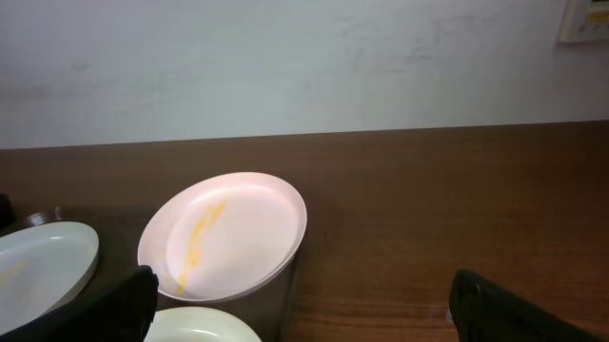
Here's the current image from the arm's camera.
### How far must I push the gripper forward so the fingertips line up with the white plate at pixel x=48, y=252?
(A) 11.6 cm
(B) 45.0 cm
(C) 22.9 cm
C

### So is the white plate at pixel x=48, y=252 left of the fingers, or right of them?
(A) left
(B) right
A

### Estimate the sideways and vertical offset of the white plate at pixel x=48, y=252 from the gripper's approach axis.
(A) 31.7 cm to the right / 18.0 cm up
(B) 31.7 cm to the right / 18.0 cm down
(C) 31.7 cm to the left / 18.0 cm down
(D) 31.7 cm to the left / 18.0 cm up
C

